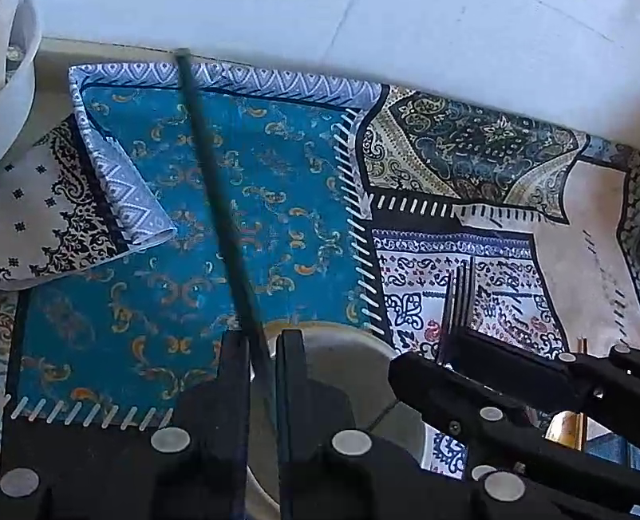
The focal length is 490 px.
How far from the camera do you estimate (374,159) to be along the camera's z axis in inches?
15.93

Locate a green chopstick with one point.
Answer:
(215, 195)

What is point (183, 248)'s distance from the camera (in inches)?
11.88

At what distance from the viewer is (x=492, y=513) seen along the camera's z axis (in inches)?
2.63

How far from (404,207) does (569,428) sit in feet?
0.727

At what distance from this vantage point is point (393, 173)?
405 mm

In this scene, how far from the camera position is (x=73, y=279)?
26.4 cm

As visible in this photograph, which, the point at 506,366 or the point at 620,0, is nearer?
the point at 506,366

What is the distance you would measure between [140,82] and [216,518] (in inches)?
12.31

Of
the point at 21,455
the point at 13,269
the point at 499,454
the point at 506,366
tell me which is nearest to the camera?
the point at 499,454

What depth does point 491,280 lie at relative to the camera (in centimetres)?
38.3

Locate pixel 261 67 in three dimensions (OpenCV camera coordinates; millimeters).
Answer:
(-42, -145, 347)

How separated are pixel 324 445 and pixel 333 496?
0.011 meters

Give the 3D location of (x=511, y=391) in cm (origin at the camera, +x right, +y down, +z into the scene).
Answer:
(7.0, 4.9, 16.5)

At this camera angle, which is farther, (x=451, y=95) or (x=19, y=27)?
(x=451, y=95)

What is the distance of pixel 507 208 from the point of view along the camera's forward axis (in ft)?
1.420

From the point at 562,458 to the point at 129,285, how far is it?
0.807ft

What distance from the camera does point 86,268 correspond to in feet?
0.887
